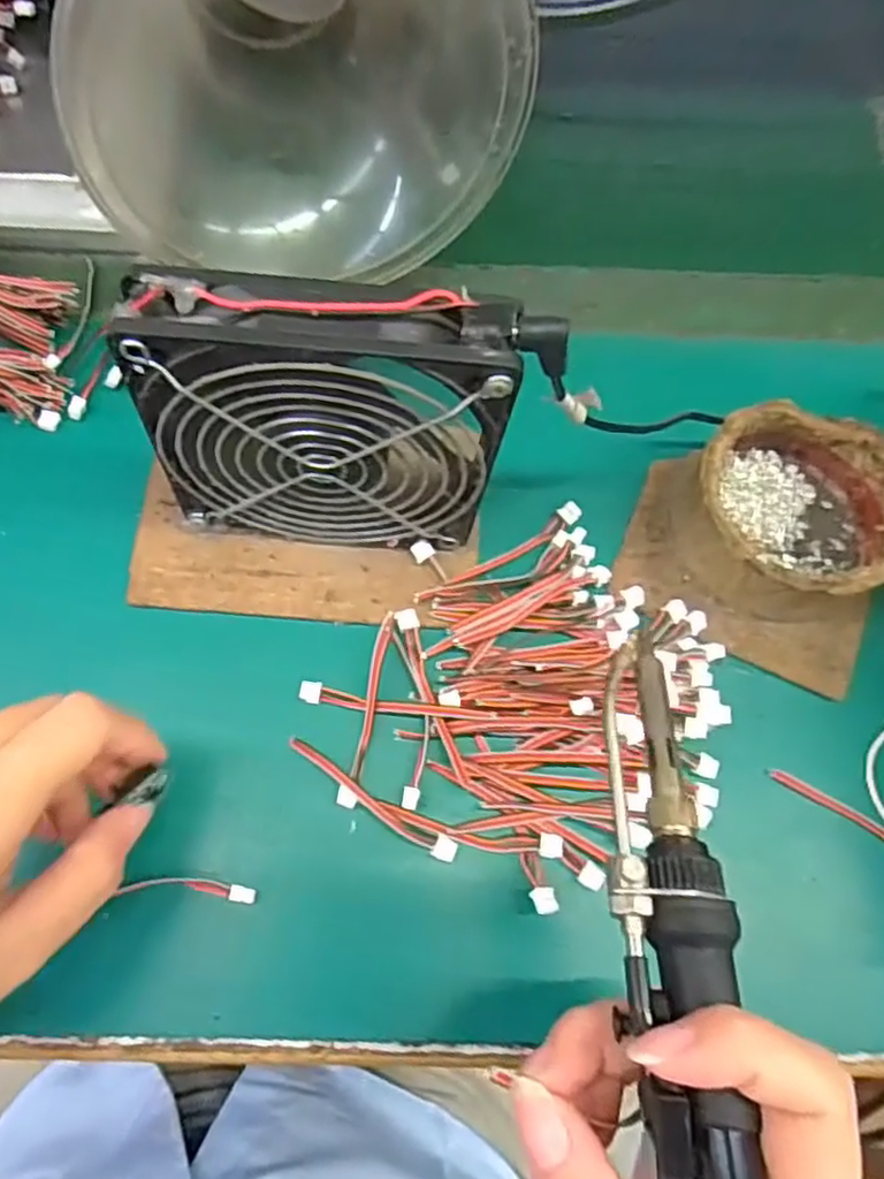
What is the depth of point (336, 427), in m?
0.247
